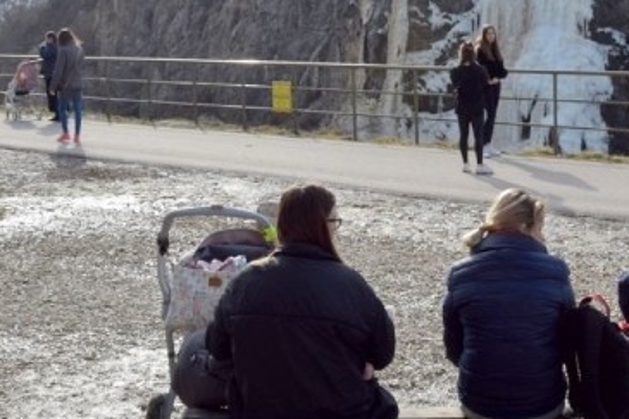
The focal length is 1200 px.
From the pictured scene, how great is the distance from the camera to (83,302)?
29.1 feet

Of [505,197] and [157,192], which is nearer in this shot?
[505,197]

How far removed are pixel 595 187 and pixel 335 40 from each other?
28.5m

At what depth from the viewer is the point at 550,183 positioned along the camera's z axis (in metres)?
14.2

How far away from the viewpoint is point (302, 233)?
4.68 meters

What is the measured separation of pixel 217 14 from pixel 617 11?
19.5m

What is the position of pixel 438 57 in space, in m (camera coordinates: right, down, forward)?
(3.65, -4.48, 35.21)

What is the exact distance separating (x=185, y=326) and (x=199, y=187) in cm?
826

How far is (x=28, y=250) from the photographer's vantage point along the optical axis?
35.5 feet

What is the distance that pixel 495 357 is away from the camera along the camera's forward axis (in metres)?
4.84

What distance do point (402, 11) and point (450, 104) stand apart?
16.1 ft

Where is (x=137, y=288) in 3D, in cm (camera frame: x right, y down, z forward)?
(-130, 58, 924)

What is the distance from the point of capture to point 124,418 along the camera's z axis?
20.7 feet

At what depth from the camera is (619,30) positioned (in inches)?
1350

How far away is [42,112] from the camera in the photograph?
85.7 ft

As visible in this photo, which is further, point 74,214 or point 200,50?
point 200,50

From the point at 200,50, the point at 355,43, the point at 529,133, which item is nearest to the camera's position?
the point at 529,133

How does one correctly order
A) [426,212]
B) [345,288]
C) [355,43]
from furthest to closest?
1. [355,43]
2. [426,212]
3. [345,288]

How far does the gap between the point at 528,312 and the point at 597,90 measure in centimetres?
2902

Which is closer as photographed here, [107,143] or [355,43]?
[107,143]

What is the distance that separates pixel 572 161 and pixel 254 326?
1275 cm

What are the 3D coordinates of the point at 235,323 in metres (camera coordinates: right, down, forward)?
(-0.30, 0.43, 4.73)

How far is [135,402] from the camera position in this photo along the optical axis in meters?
6.56
